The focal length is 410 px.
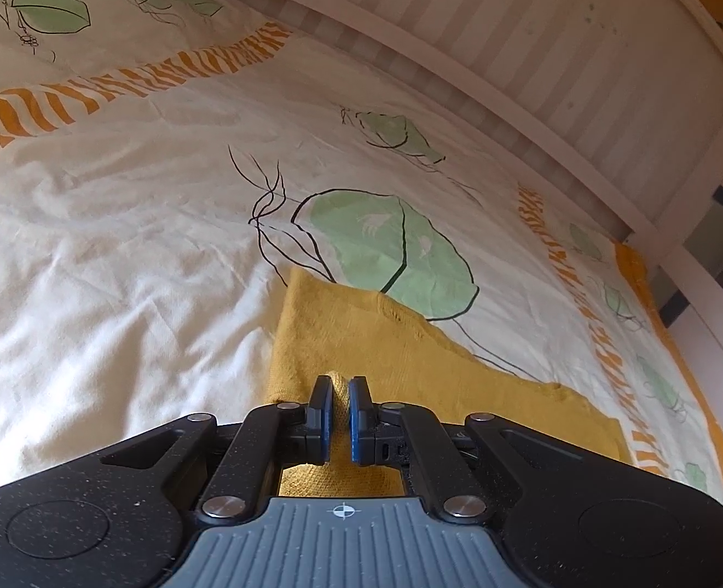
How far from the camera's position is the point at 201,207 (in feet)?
1.110

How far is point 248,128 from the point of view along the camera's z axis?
1.709 ft

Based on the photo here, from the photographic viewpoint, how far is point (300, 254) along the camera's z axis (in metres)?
0.368

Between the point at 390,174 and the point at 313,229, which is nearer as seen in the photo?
the point at 313,229

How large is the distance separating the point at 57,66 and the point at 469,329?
61.1cm

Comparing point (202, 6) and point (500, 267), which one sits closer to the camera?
point (500, 267)

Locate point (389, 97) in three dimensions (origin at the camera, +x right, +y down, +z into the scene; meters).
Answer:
(0.081, -0.527, 1.009)

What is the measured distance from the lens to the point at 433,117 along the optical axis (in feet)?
3.423

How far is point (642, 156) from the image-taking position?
110.5cm

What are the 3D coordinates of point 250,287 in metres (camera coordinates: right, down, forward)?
(-0.083, -0.005, 0.298)

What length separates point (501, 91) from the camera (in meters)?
1.068

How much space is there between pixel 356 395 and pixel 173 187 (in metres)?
0.302

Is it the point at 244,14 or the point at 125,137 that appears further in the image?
the point at 244,14

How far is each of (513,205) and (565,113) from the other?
0.407 meters

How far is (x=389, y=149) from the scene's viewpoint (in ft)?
2.570

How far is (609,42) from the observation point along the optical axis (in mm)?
919

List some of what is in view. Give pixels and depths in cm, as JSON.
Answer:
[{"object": "white slatted bed rail", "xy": [485, 38], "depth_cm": 98.4}, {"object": "mustard-yellow knit garment", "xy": [403, 355], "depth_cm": 32.4}, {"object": "bedspread", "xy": [102, 267], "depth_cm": 22.9}]

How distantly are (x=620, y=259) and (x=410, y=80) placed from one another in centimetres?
85.6
